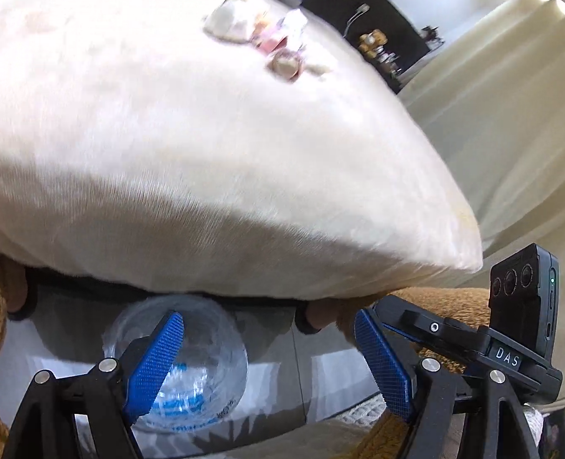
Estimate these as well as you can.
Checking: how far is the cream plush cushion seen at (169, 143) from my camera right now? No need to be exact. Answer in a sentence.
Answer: The cream plush cushion seen at (169, 143) appears at a camera distance of 139 mm.
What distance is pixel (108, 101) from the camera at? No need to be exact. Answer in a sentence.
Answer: Pixel (108, 101) has a depth from the camera of 116 mm.
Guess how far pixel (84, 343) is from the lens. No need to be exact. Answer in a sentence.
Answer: In camera coordinates, pixel (84, 343) has a depth of 355 mm.
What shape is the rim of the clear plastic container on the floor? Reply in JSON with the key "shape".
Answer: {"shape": "round"}
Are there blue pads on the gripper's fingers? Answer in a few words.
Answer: Yes, on both fingers.
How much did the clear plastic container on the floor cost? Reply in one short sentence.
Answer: The photo doesn't show what the container cost, so I can't tell.
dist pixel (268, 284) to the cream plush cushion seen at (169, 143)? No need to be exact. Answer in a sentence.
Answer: From pixel (268, 284) to the cream plush cushion seen at (169, 143) it is 186 mm.
